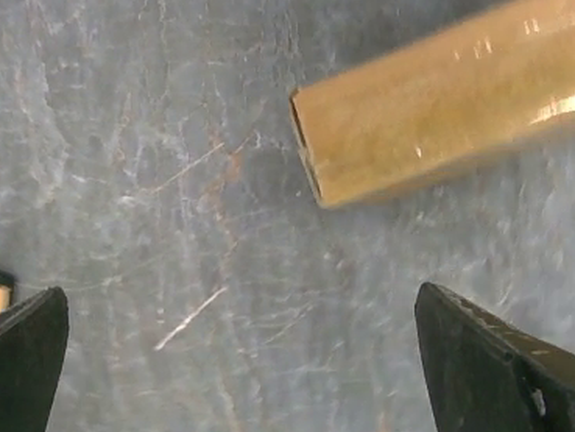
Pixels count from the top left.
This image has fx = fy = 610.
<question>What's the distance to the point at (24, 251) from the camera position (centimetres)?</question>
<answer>43.4</answer>
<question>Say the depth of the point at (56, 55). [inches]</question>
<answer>16.3</answer>
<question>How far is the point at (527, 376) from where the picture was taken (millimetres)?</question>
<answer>95</answer>
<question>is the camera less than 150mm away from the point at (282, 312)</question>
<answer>no</answer>
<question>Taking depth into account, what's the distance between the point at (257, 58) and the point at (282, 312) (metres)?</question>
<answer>0.152</answer>
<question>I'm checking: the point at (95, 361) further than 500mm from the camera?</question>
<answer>no</answer>
